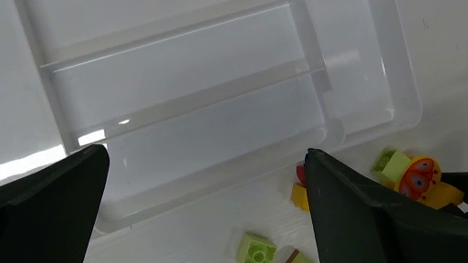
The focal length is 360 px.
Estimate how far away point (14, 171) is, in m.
0.335
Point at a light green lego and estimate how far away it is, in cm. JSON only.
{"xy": [255, 255], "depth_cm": 36.8}
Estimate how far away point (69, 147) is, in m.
0.336
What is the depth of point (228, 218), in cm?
37.9
